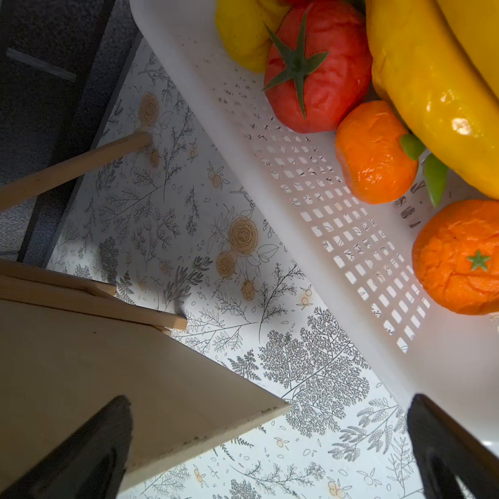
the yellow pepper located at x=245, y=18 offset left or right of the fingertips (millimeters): 17 left
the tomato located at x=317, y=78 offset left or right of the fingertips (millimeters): 29 right
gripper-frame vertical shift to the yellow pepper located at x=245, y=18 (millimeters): 134 up
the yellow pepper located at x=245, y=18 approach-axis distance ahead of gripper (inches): 6.5
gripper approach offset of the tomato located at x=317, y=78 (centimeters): 13.5
